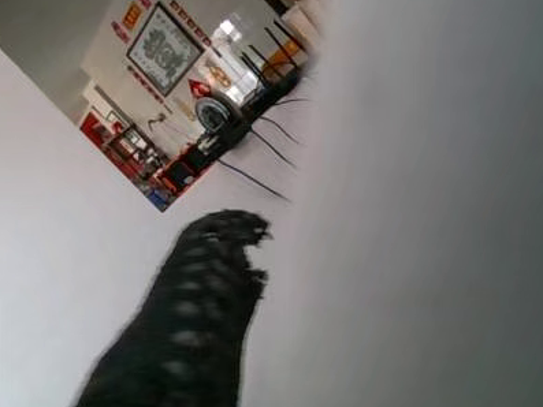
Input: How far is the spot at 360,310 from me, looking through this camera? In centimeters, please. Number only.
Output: 6.8
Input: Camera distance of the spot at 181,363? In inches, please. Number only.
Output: 2.6
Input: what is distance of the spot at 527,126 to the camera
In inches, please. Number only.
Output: 3.6
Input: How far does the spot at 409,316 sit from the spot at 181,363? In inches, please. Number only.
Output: 1.1
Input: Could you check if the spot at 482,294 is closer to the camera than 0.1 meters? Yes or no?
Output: Yes
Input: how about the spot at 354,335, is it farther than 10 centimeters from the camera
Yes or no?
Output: No
